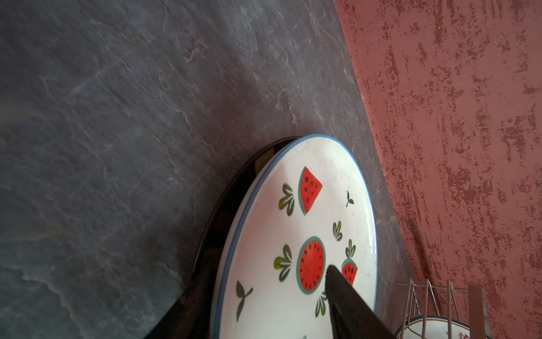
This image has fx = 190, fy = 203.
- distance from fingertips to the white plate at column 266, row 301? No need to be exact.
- My estimate: 4 centimetres.
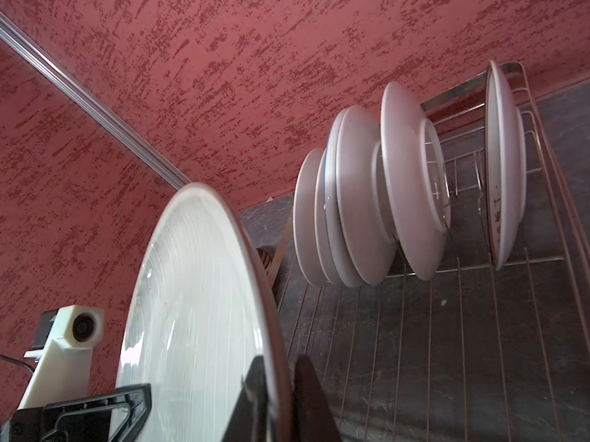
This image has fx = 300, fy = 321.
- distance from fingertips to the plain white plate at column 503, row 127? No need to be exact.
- My estimate: 23 centimetres.
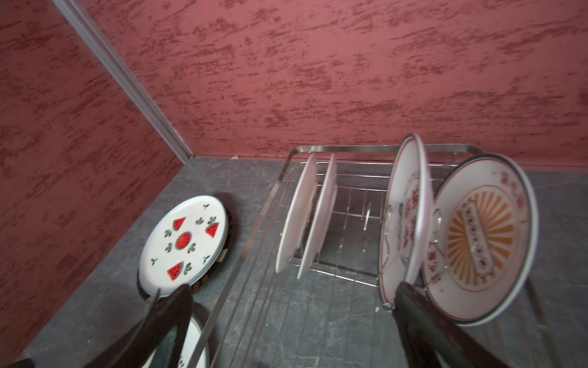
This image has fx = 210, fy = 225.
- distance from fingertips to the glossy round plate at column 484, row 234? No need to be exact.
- My estimate: 24 centimetres.
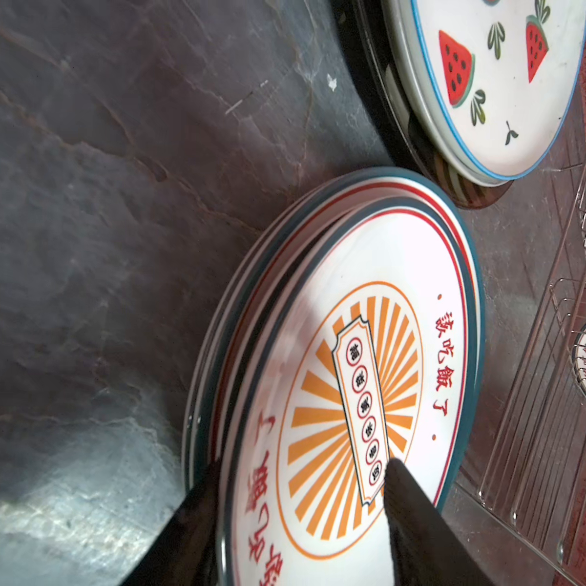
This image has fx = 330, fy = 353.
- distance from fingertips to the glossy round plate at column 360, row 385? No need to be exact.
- My estimate: 6 centimetres.
